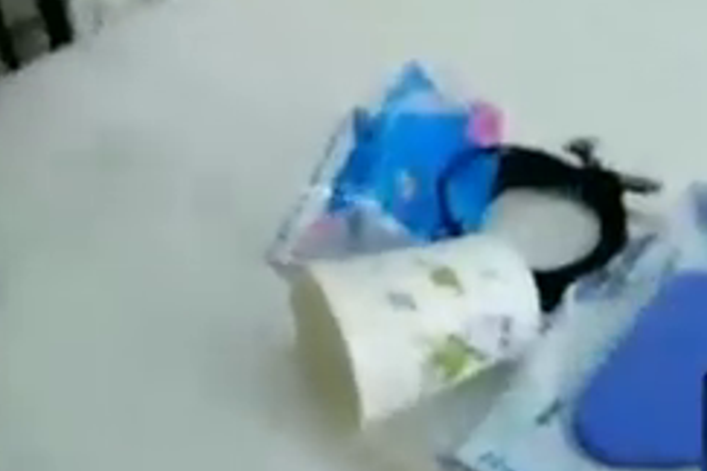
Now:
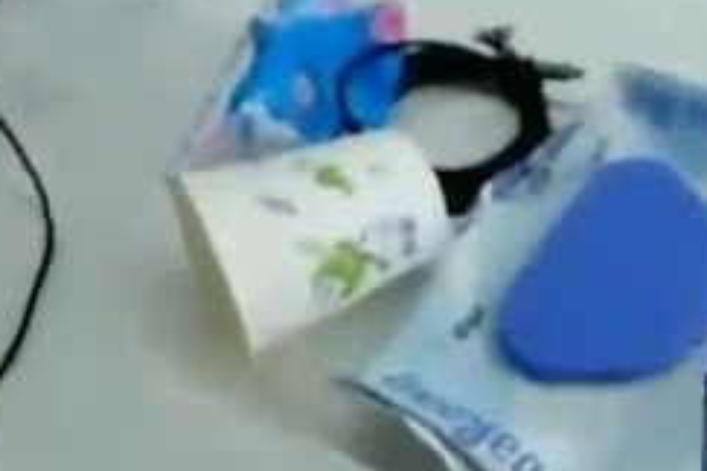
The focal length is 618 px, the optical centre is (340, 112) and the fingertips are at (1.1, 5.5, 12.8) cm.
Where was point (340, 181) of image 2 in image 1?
[453, 281]
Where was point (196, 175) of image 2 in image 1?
[323, 266]
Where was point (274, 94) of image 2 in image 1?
[383, 189]
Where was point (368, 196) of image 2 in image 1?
[475, 295]
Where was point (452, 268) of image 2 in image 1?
[537, 363]
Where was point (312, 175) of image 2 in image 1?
[428, 274]
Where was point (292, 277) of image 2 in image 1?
[406, 365]
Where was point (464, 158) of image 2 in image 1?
[550, 261]
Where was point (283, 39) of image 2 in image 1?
[388, 134]
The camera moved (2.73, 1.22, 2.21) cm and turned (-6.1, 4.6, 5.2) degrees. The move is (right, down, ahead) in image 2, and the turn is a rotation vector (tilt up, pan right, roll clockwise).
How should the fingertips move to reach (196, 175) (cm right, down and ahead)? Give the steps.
Same point in image 1: (323, 266)
Lens distortion: small
Corrected for the turn = (323, 266) rotated by (6.1, -4.6, -5.2) degrees = (285, 201)
Shift in x = 285 − 196 = 89 px
Pixels from centre = 285 − 340 = -55 px
Depth = (focal length × move right − pixels from centre × move ahead) ÷ shift = (618 × 2.73 − (-55) × 2.21) ÷ 89 = (1687.14 − (-121.55)) ÷ 89 = 1808.69 ÷ 89 = 20.3 cm
Right of the camera = (x − centre x) × depth ÷ focal length = (196 − 340) × 20.3 ÷ 618 = -4.7 cm
Down from the camera = (y − centre y) × depth ÷ focal length = (175 − 112) × 20.3 ÷ 618 = 2.1 cm
Offset = (right, down, depth) − fingertips = (-4.7, 2.1, 20.3) − (1.1, 5.5, 12.8) = (-5.8, -3.4, 7.5) cm
Would the fingertips close on that exact spot? no
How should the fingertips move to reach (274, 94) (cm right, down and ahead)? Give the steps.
Same point in image 1: (383, 189)
Lens distortion: small
Corrected for the turn = (383, 189) rotated by (6.1, -4.6, -5.2) degrees = (337, 121)
Shift in x = 337 − 274 = 63 px
Pixels from centre = 337 − 340 = -3 px
Depth = (focal length × move right − pixels from centre × move ahead) ÷ shift = (618 × 2.73 − (-3) × 2.21) ÷ 63 = (1687.14 − (-6.63)) ÷ 63 = 1693.77 ÷ 63 = 26.9 cm
Right of the camera = (x − centre x) × depth ÷ focal length = (274 − 340) × 26.9 ÷ 618 = -2.9 cm
Down from the camera = (y − centre y) × depth ÷ focal length = (94 − 112) × 26.9 ÷ 618 = -0.8 cm
Offset = (right, down, depth) − fingertips = (-2.9, -0.8, 26.9) − (1.1, 5.5, 12.8) = (-4.0, -6.3, 14.1) cm
Would the fingertips close on that exact spot? no
